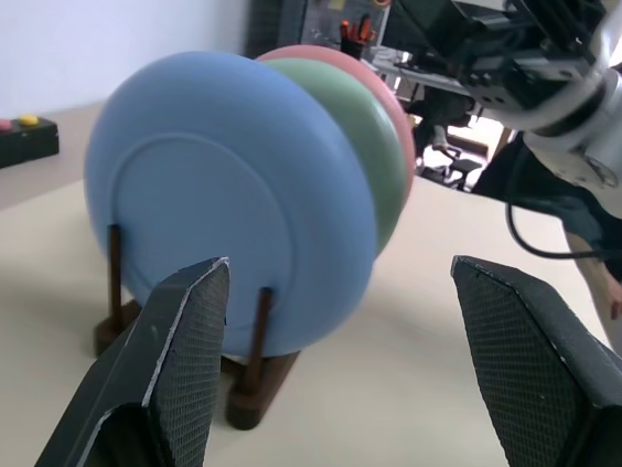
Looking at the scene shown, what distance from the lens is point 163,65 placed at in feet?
0.711

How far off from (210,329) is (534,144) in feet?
0.881

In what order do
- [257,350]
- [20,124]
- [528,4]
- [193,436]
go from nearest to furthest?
[193,436], [528,4], [257,350], [20,124]

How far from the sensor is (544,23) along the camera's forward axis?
0.666 ft

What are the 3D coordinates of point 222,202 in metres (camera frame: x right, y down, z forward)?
(-0.046, -0.016, 0.224)

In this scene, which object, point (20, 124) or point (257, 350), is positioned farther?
point (20, 124)

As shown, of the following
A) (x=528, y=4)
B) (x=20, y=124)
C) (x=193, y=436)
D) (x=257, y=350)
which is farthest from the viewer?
(x=20, y=124)

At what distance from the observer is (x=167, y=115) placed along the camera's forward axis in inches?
8.49

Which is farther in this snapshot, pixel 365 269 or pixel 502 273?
pixel 365 269

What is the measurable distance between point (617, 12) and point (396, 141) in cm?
14.4

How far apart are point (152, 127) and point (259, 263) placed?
0.089m

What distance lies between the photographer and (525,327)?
0.235 ft

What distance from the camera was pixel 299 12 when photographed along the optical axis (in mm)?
968

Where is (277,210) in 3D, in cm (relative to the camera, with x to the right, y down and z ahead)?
(-1.6, -1.1, 21.4)

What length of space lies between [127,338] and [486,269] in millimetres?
68

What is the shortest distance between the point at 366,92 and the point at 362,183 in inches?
5.06

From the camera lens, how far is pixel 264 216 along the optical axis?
0.218 meters

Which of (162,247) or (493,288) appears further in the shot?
(162,247)

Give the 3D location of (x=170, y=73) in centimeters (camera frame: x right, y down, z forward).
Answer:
(-6.9, -7.9, 21.3)

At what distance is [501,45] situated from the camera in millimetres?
235

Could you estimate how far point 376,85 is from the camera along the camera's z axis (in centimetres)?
32.9

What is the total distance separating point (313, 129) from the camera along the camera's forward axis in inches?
8.07

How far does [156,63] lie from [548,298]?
8.49 inches
